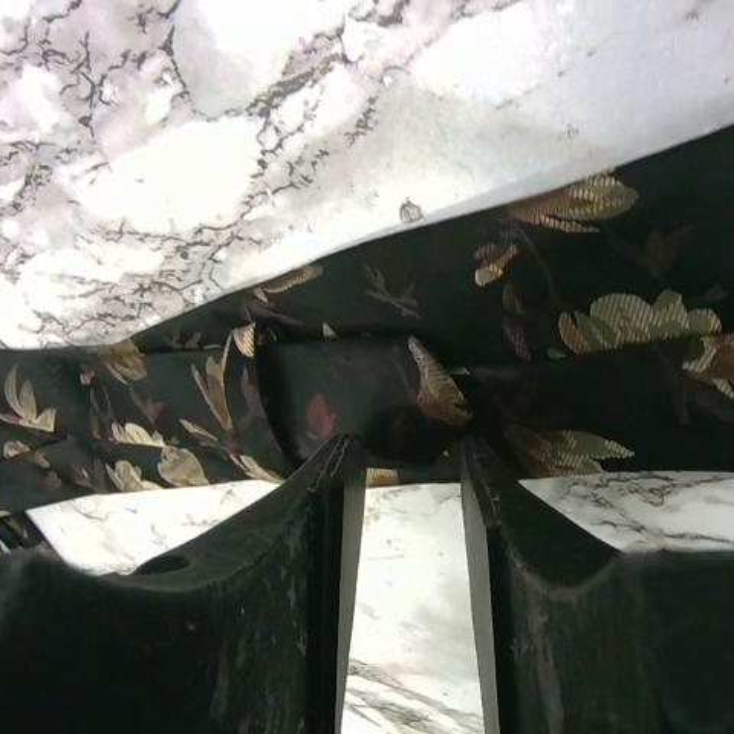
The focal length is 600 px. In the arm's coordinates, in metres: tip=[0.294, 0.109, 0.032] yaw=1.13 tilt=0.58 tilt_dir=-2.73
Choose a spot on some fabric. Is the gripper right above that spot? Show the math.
Fabric: at (701, 306)
Going straight down, the gripper lands at: (421, 436)
Offset right in the image ≈ 0.059 m
Offset up in the image ≈ 0.044 m
Image right, in the arm's axes = (cos(yaw), sin(yaw)) = (cos(1.13), sin(1.13)) = (0.427, 0.904)
Image up, in the arm's axes = (-sin(yaw), cos(yaw)) = (-0.904, 0.427)
Move = offset right × image right + offset up × image up = 0.059 × (0.427, 0.904) + 0.044 × (-0.904, 0.427) = (-0.015, 0.072) m
Goal = tip + move = (0.294, 0.109) + (-0.015, 0.072) = (0.279, 0.181) m
Length of the move = √((-0.015)² + 0.072²) = 0.074 m
Lined up (within 0.02 m)? 0.074 ≥ 0.02, so no
